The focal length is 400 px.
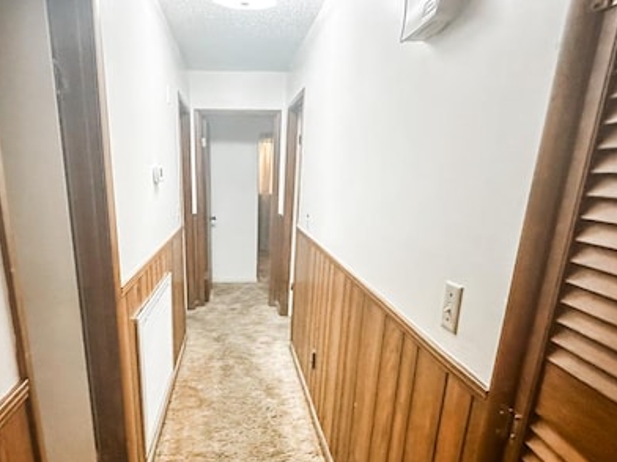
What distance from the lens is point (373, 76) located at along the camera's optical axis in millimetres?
1613

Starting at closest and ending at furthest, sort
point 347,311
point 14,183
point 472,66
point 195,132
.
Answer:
point 472,66, point 14,183, point 347,311, point 195,132

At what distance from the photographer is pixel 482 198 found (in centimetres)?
91

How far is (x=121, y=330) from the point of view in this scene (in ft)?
4.41

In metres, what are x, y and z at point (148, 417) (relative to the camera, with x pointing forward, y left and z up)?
(1.73, 0.78, -0.91)

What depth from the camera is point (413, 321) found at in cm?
116

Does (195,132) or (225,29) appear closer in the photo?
(225,29)

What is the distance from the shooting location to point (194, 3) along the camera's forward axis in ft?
7.96

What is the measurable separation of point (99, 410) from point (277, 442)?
108 centimetres

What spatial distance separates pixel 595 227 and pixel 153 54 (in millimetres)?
2236

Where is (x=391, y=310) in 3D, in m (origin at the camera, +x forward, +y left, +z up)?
(1.29, -0.25, -0.26)

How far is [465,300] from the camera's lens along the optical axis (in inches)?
37.0

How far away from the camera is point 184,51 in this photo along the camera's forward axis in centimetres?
337

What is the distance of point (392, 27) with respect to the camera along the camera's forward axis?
145 centimetres

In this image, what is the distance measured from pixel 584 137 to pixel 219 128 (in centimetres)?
460

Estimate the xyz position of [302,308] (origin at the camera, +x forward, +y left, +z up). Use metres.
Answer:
(2.87, 0.06, -0.58)

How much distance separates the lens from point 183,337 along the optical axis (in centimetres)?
315

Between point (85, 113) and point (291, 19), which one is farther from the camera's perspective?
point (291, 19)

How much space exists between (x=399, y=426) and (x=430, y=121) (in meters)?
0.87

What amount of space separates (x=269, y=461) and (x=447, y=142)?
5.66 ft

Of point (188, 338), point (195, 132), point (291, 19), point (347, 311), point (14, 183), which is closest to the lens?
point (14, 183)

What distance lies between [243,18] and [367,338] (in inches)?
85.9

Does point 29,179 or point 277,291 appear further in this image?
point 277,291
